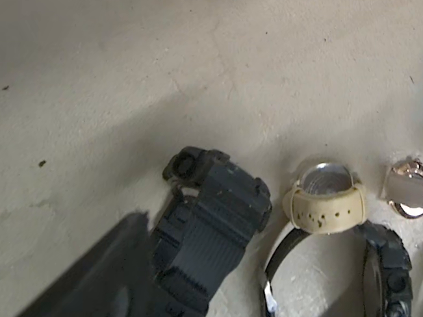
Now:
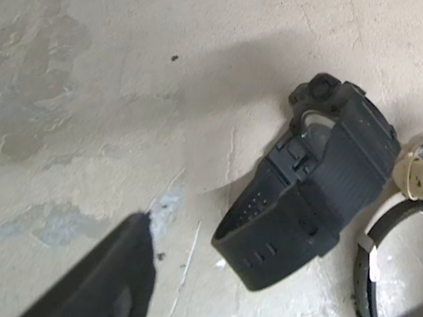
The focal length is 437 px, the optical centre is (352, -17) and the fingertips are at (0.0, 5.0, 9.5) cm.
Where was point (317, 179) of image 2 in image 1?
[178, 264]
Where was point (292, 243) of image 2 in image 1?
out of view
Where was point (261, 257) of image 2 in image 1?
out of view
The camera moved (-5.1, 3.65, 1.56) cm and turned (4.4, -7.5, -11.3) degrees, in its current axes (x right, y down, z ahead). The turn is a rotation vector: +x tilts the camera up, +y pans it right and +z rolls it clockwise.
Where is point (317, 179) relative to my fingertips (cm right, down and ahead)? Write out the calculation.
Match in image 1: (178, 264)
Lens distortion: small
Without the rotation = (178, 264) rotated by (-4.4, 7.5, 11.3) degrees = (180, 263)
Shift in x = 180 − 317 = -137 px
Pixels from centre = 180 − 352 = -172 px
Depth = (focal length × move right − pixels from centre × move ahead) / shift = (437 × (-5.1) − (-172) × 1.56) / (-137) = (-2228.7 − (-268.32)) / (-137) = -1960.38 / (-137) = 14.3 cm
Right of the camera ≈ -1.1 cm
Down from the camera ≈ 6.0 cm
Offset = (right, down, depth) − fingertips = (-1.1, 6.0, 14.3) − (0.0, 5.0, 9.5) = (-1.1, 1.0, 4.8) cm
Is that point where the fingertips would close? no
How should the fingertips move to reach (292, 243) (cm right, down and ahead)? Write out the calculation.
Match in image 1: out of view, so can't triangulate
Depth ≈ 14.6 cm
Right of the camera ≈ -2.0 cm
Down from the camera ≈ 8.1 cm
Offset = (right, down, depth) − fingertips = (-2.0, 8.1, 14.6) − (0.0, 5.0, 9.5) = (-2.0, 3.1, 5.1) cm
Is that point where the fingertips would close? no
